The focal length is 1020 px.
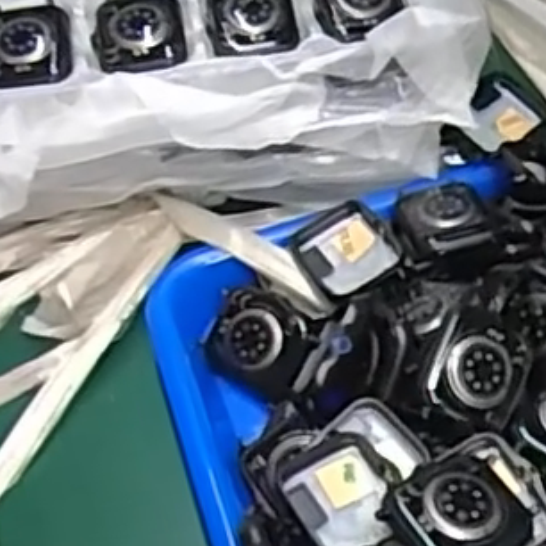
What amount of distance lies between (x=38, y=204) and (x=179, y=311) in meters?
0.081

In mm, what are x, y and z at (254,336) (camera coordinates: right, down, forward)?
(-7, 25, 410)

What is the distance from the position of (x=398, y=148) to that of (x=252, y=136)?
0.210ft

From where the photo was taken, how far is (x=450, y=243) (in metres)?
0.407

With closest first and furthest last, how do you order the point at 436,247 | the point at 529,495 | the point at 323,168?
the point at 529,495 < the point at 436,247 < the point at 323,168

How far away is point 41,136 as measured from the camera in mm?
412

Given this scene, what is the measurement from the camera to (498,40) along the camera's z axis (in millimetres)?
543

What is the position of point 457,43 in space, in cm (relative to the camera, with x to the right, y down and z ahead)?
(7.8, -9.7, 42.6)

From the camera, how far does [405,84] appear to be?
17.05 inches

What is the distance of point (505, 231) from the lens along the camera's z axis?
16.44 inches

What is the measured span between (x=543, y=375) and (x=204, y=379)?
0.448 feet

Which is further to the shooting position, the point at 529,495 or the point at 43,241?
the point at 43,241

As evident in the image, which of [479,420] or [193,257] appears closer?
[479,420]

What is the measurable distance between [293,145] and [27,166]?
0.110m

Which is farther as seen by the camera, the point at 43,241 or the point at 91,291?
the point at 43,241

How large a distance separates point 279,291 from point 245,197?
65mm

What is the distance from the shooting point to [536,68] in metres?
0.537

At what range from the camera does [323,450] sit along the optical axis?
0.361m

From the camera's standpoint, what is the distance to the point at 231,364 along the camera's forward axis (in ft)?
1.361

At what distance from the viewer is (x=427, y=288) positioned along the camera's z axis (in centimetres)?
39.9

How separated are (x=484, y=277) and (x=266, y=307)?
0.087m

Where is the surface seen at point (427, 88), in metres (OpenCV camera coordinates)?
(0.066, -0.079, 0.433)

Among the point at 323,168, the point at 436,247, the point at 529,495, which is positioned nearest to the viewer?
the point at 529,495
